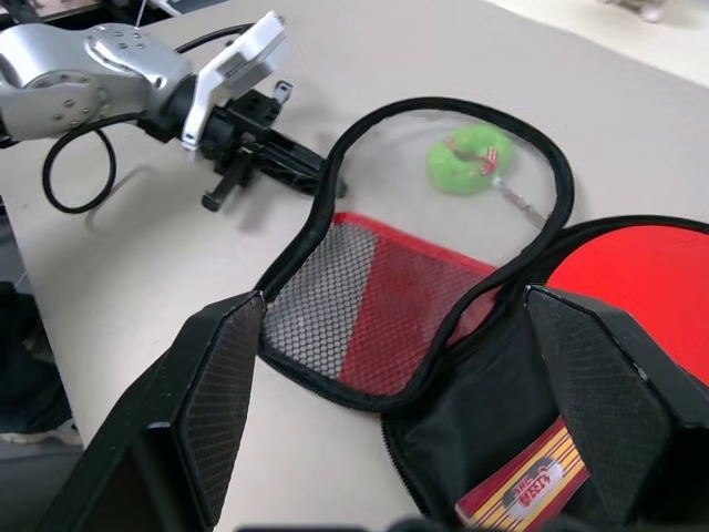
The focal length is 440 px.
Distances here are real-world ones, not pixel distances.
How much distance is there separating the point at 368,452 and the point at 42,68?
10.97 inches

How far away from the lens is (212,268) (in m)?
0.309

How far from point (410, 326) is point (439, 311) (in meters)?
0.021

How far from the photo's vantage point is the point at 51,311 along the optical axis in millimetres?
297

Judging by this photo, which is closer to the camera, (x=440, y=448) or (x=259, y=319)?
(x=259, y=319)

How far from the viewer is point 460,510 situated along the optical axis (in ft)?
0.674

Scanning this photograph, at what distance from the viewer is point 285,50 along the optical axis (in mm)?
297

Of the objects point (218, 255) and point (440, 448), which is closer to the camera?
point (440, 448)

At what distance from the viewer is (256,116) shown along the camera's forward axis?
0.306 metres

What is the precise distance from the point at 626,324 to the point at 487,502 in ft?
0.547

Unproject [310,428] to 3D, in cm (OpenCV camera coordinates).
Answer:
(-2.0, 8.7, 23.4)

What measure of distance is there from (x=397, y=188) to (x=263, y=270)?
0.120 meters

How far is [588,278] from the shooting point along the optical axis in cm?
27.7

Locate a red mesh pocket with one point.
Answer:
[378,310]

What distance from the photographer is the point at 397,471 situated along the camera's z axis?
0.220m

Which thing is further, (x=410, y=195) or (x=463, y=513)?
(x=410, y=195)

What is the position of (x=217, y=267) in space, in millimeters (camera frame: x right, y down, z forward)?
(-93, 1, 309)

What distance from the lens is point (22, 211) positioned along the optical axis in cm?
35.1
